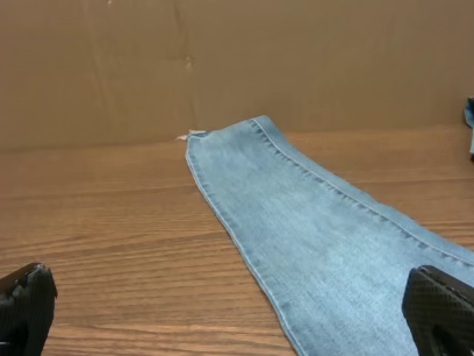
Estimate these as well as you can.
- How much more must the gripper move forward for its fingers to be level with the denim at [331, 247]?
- Still 225mm.
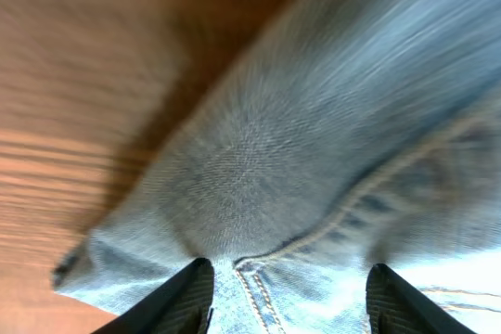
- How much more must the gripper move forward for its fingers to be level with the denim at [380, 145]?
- Still 6mm.
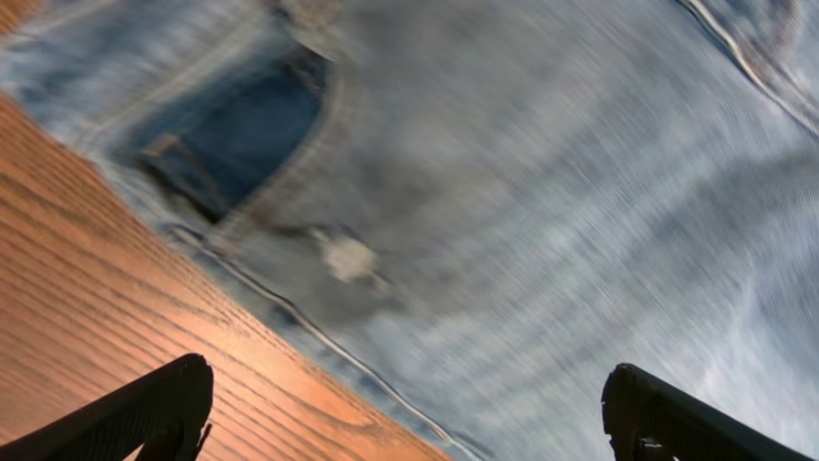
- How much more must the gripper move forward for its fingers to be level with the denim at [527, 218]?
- Still 97mm.
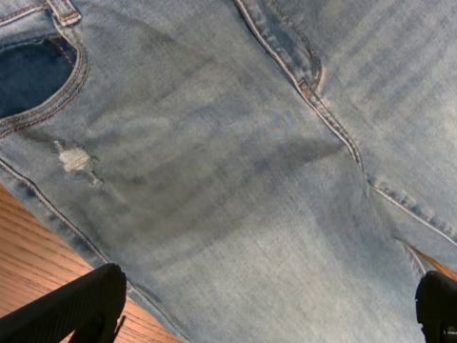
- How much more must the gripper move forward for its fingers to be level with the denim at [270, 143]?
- Still 166mm.
